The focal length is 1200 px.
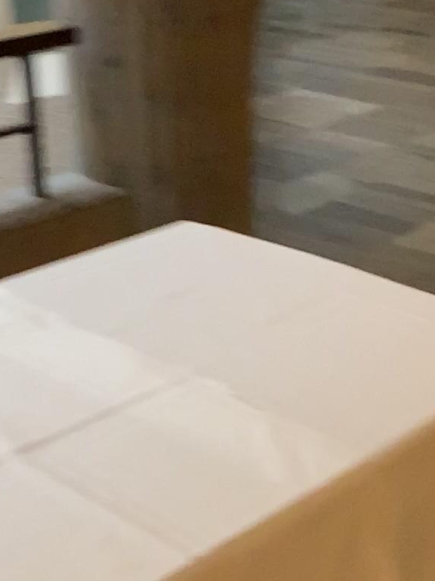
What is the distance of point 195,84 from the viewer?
341 centimetres

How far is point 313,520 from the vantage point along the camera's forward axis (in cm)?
149

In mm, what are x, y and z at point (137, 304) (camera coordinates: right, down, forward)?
(-128, 24, 1952)

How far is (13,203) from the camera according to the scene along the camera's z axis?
10.9ft

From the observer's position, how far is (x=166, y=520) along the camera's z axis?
4.53ft

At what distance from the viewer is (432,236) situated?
170 inches

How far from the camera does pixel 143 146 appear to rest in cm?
336

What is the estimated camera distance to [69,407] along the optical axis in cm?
163

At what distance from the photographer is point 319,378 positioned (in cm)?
170

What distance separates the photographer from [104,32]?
127 inches
